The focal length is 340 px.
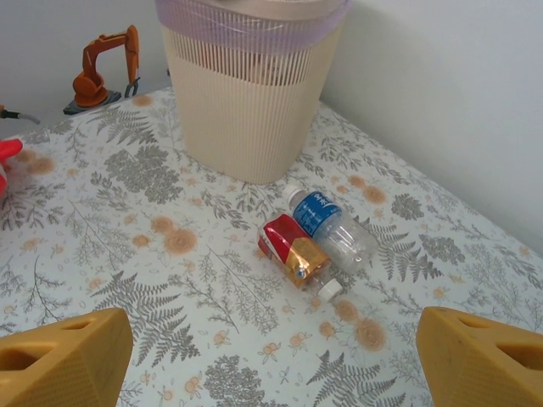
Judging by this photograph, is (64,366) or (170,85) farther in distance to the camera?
(170,85)

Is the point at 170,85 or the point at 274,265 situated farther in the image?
the point at 170,85

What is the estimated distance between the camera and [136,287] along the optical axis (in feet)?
1.435

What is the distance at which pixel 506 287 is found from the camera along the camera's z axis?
1.638 feet

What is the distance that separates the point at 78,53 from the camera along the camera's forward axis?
0.650 meters

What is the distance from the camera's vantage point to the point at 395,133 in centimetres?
71.6

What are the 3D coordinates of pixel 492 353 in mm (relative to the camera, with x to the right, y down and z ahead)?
(44, 30, 66)

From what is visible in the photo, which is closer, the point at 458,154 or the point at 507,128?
the point at 507,128

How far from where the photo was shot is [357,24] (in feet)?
2.211

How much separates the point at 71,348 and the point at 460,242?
1.948 ft

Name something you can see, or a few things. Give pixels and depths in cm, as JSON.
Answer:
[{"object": "floral table", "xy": [127, 212], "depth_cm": 51.4}, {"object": "red-labelled plastic bottle", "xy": [293, 250], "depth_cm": 43.5}]

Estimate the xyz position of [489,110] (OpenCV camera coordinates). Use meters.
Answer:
(0.367, -0.156, 0.559)

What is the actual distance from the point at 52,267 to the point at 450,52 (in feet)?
2.300

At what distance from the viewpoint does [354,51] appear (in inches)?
27.87

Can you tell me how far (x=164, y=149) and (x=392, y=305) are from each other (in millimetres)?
462

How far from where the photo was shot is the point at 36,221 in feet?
1.591

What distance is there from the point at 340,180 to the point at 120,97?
0.541 metres

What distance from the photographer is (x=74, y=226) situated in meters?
0.487
